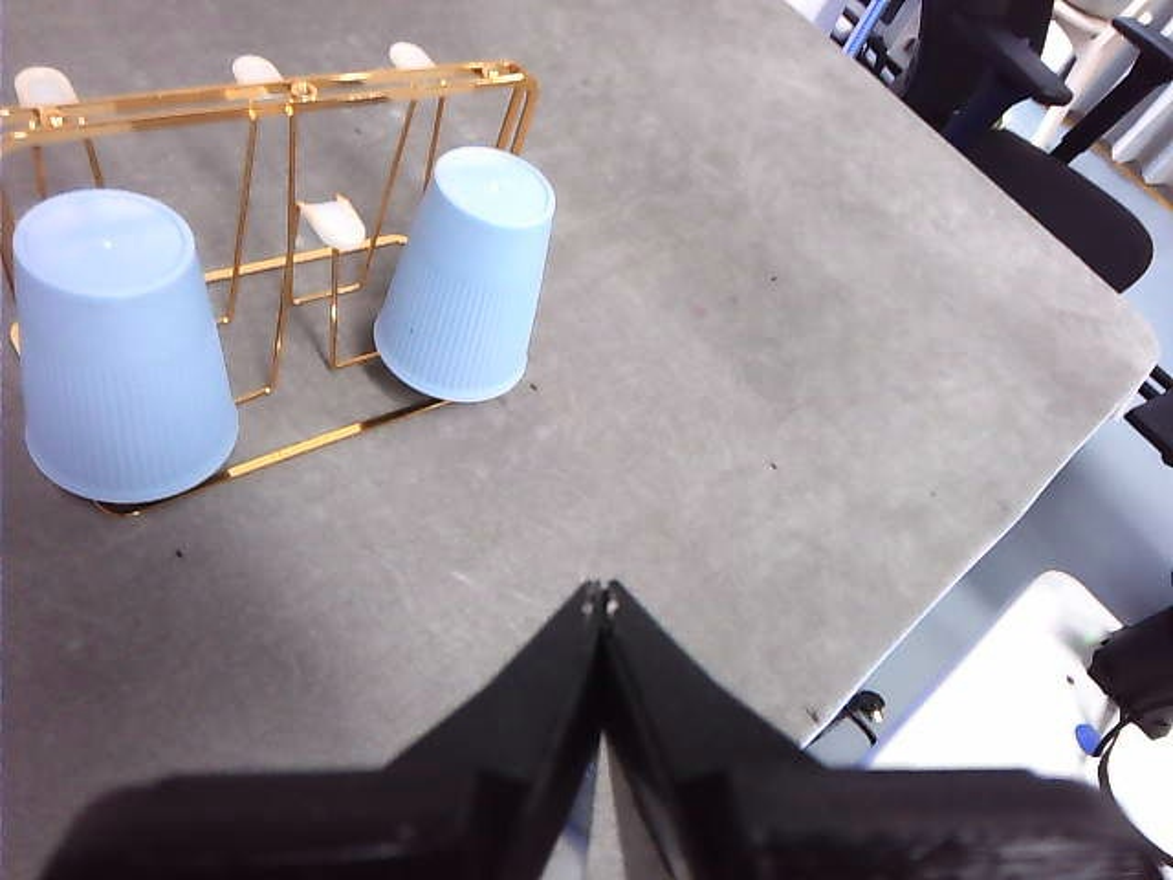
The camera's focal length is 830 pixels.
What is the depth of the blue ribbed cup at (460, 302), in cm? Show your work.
Actual size ≈ 13.0 cm
Edge pixels: (437, 397), (499, 152)
Size in the image = √((499 - 437)² + (397 - 152)²) = 253 px
Distance from the camera = focal length × actual size / size in the image = 830 × 13.0 / 253 = 42.6 cm
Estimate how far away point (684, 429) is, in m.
0.537
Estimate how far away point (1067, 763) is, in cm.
49.3
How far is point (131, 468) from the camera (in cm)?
33.6
